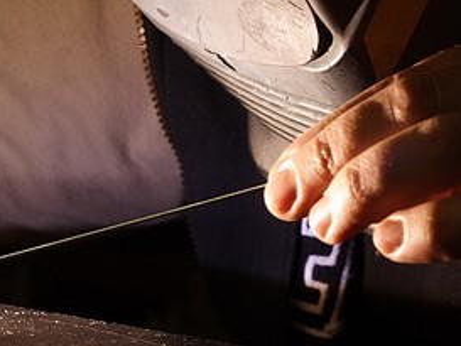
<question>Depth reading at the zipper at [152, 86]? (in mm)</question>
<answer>roughly 1165 mm</answer>
